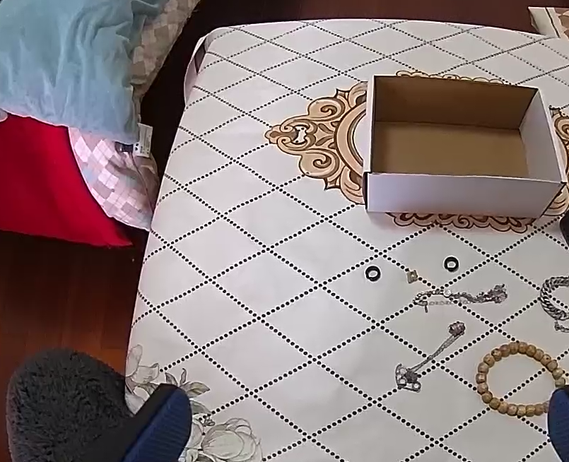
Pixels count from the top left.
### Please tell me the depth of the spot at column 119, row 107 as seen from the camera.
A. 51.0 cm
B. 36.3 cm
C. 100.9 cm
D. 71.8 cm
A

### What's the z-distance of the spot at column 206, row 124 from the camera?
A. 15.4 cm
B. 50.0 cm
C. 27.8 cm
B

### How far is the spot at column 35, row 429 from me, looking through this camera?
A. 60.7 cm
B. 29.4 cm
C. 14.2 cm
D. 6.9 cm
B

### Measure how far the spot at column 540, row 176 and the spot at column 457, row 129 are from each other.
A. 5.3 cm
B. 10.8 cm
B

### Let me check the distance from the spot at column 35, row 429 to the spot at column 206, row 124.
A. 37.0 cm
B. 52.8 cm
A

### the depth at the spot at column 297, row 247?
A. 87.2 cm
B. 40.9 cm
C. 185.8 cm
B

